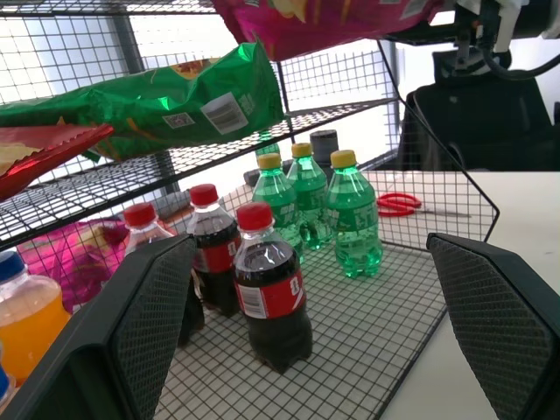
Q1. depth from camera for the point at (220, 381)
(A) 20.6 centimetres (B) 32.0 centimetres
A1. B

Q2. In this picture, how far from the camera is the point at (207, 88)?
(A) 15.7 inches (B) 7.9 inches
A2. B

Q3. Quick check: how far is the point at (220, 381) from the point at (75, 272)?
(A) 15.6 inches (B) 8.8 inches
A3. B

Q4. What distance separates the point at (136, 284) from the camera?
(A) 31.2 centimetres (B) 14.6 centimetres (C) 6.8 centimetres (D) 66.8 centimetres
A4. C

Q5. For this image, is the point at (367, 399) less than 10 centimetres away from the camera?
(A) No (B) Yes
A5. A

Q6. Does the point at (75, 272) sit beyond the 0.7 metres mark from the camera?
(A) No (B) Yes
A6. A

